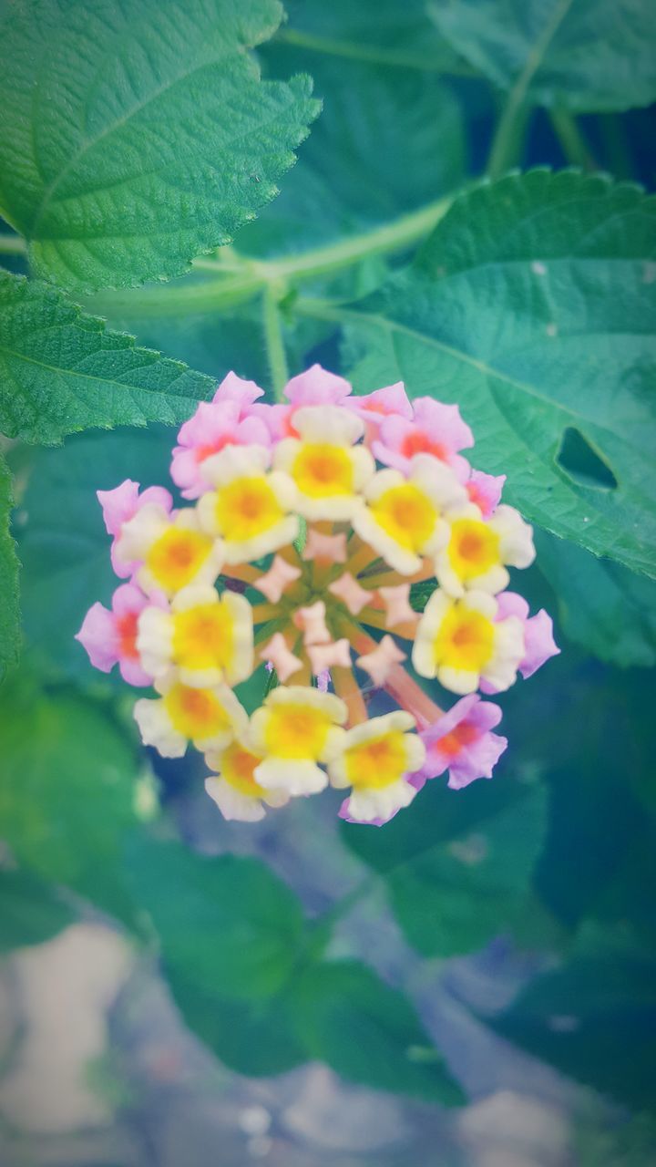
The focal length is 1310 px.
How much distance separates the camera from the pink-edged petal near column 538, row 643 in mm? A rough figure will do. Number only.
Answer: 89
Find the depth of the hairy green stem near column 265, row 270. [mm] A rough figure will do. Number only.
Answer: 123
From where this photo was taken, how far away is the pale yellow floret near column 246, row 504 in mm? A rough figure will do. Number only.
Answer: 85
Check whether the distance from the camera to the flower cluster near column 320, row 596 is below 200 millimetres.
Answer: yes
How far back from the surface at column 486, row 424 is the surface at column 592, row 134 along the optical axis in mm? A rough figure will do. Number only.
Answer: 46
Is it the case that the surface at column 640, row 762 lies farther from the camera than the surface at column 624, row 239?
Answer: yes
